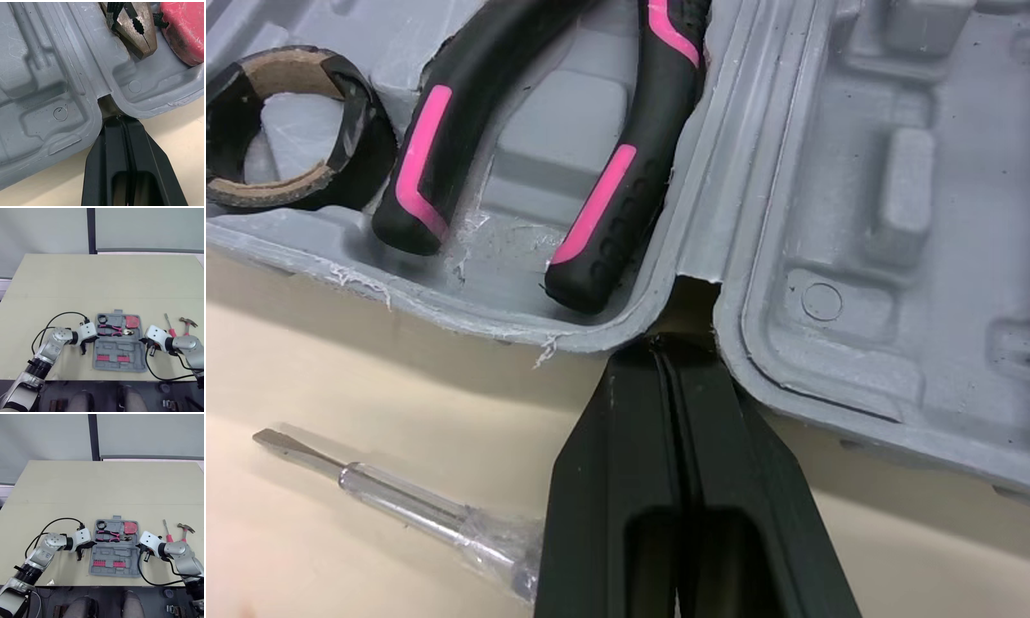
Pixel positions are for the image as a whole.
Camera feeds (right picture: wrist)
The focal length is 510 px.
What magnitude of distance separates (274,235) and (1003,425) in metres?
0.134

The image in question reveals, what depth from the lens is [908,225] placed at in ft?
0.305

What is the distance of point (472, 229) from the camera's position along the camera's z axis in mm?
107

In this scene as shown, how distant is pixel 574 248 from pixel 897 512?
0.074 meters

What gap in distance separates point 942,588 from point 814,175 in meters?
0.077

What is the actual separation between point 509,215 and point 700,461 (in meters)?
0.069

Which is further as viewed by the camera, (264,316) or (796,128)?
(264,316)

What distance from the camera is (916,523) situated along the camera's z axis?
0.291 ft

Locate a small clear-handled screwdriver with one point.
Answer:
(401,503)

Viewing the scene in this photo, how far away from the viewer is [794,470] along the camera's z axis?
6.6 centimetres

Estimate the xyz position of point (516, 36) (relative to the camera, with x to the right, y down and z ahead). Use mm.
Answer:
(-22, -59, 109)

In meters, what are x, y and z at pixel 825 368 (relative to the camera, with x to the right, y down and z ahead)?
(0.032, 0.009, 0.080)

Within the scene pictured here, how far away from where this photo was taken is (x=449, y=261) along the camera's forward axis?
0.346 ft

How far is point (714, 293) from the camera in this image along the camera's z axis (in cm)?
9.0

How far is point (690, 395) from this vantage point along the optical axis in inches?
2.82

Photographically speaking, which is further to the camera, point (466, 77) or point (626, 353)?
point (466, 77)

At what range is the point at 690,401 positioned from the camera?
0.231ft

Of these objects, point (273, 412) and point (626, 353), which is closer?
point (626, 353)
